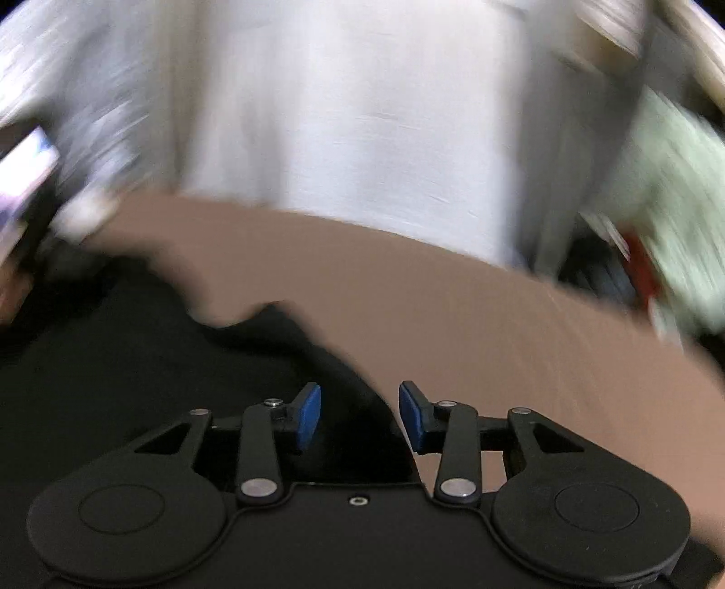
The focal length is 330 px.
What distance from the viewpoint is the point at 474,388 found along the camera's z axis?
0.25 meters

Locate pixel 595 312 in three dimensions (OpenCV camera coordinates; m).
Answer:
(0.307, -0.003, 0.352)

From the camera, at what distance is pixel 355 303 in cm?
32.4

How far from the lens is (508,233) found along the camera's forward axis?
0.76 m

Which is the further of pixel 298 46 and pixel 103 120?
pixel 103 120

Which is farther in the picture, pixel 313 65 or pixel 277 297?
pixel 313 65

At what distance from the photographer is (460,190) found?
24.50 inches

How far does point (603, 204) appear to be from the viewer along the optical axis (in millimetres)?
605

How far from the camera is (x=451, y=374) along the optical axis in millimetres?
259

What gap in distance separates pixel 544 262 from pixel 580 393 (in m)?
0.57

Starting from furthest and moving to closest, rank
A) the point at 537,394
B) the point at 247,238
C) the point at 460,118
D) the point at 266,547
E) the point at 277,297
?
1. the point at 460,118
2. the point at 247,238
3. the point at 277,297
4. the point at 537,394
5. the point at 266,547

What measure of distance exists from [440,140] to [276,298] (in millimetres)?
494

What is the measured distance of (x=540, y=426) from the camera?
8.1 cm

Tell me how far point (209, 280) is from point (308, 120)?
1.587ft

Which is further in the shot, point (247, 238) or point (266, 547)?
point (247, 238)

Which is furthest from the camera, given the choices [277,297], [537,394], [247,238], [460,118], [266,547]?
[460,118]

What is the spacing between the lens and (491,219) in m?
0.67

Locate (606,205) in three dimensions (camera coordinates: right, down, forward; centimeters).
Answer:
(59.6, -25.9, 60.5)

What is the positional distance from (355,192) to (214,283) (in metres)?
0.44

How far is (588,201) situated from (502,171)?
8.83 inches

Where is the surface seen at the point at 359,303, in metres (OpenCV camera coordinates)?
(0.005, -0.011, 0.326)

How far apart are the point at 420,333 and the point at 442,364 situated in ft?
0.13

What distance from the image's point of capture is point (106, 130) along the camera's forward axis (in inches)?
33.41
